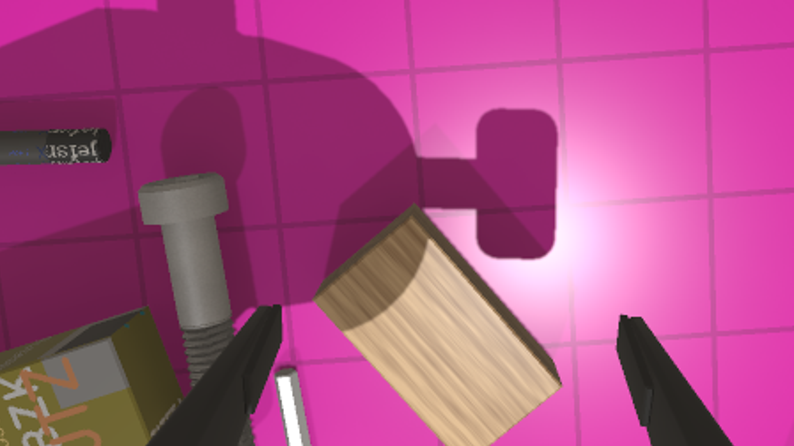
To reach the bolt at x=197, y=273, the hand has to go left.
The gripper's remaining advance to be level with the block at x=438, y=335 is 53 millimeters.
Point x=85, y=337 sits 126 millimeters from the gripper's fingertips.
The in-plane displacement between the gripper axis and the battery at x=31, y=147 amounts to 127 millimeters left and 17 millimeters up.
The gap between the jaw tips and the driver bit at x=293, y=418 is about 106 millimeters.
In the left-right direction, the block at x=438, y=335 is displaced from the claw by 4 millimeters left.
